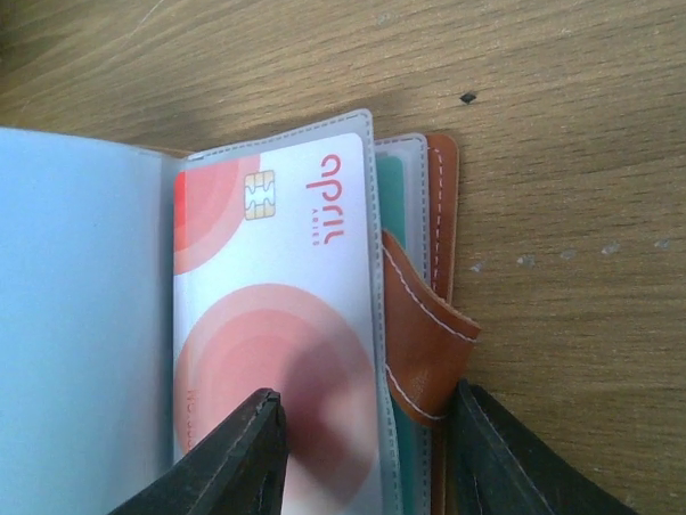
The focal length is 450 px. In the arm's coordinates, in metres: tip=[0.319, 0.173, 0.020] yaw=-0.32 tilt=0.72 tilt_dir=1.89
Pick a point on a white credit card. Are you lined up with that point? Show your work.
White credit card: pixel (275, 297)
Where the gripper would land if lowered straight down: (368, 413)
Gap right in the picture ≈ -0.022 m
Gap up in the picture ≈ 0.025 m
Picture right, in the arm's axes = (cos(yaw), sin(yaw)) = (cos(-0.32), sin(-0.32)) = (0.949, -0.315)
Picture up, in the arm's axes = (-sin(yaw), cos(yaw)) = (0.315, 0.949)
Move = gap right × picture right + gap up × picture up = -0.022 × (0.949, -0.315) + 0.025 × (0.315, 0.949) = (-0.013, 0.031) m
New position = tip + move = (0.319, 0.173) + (-0.013, 0.031) = (0.306, 0.204) m
Distance to move = √((-0.013)² + 0.031²) = 0.034 m
Lined up (within 0.02 m)? 0.034 ≥ 0.02, so no
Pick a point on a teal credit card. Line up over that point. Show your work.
Teal credit card: pixel (401, 155)
Where the gripper would land if lowered straight down: (368, 413)
Gap right in the picture ≈ 0.006 m
Gap up in the picture ≈ 0.058 m
Picture right, in the arm's axes = (cos(yaw), sin(yaw)) = (cos(-0.32), sin(-0.32)) = (0.949, -0.315)
Picture up, in the arm's axes = (-sin(yaw), cos(yaw)) = (0.315, 0.949)
Move = gap right × picture right + gap up × picture up = 0.006 × (0.949, -0.315) + 0.058 × (0.315, 0.949) = (0.024, 0.053) m
New position = tip + move = (0.319, 0.173) + (0.024, 0.053) = (0.343, 0.226) m
Distance to move = √(0.024² + 0.053²) = 0.058 m
Lined up before the move (within 0.02 m)? 0.058 ≥ 0.02, so no
